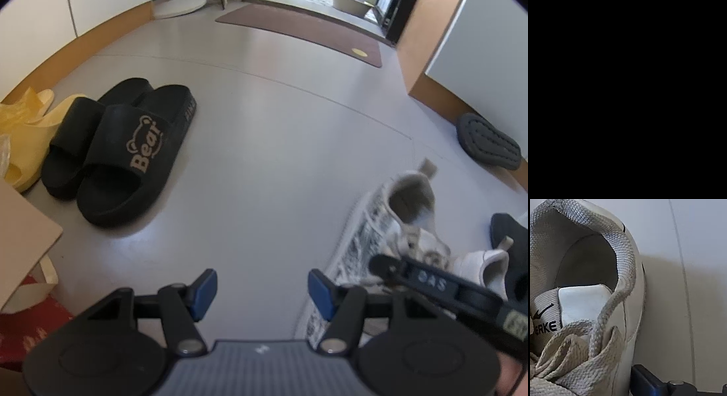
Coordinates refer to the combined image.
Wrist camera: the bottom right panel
Q: Depth-wise, which is further back, the white laced sneaker @ 577,316 or point 654,290?
A: Point 654,290.
Q: Point 662,314 to the white laced sneaker @ 577,316, how far?
A: 11.3 cm.
Q: is point 725,278 closer than 10 cm to the camera
A: No.
